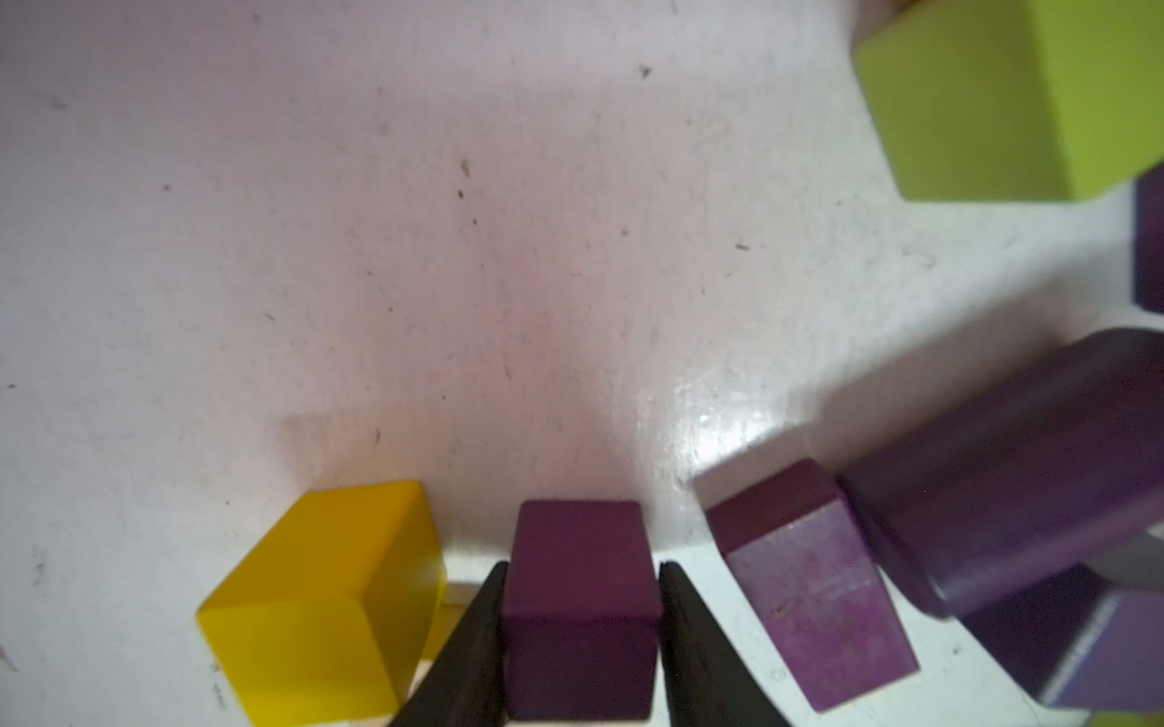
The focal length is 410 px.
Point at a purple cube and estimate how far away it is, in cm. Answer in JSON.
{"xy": [579, 630], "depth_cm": 7.2}
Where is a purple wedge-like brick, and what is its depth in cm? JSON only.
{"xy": [812, 592], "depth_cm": 9.0}
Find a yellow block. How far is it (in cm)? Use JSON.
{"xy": [327, 604], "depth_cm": 6.8}
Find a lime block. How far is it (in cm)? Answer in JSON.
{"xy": [1008, 101], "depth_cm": 5.2}
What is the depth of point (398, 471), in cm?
9.5
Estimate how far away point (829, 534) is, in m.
0.085
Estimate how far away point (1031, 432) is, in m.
0.073
